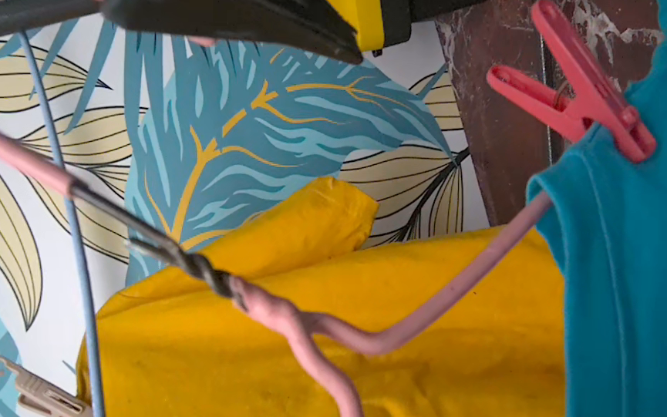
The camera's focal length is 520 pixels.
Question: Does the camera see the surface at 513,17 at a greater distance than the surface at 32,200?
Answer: no

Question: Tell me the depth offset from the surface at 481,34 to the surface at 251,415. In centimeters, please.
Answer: -20.2 cm

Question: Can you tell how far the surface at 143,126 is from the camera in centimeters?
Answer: 63.9 cm

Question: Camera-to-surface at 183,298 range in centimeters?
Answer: 42.9 cm

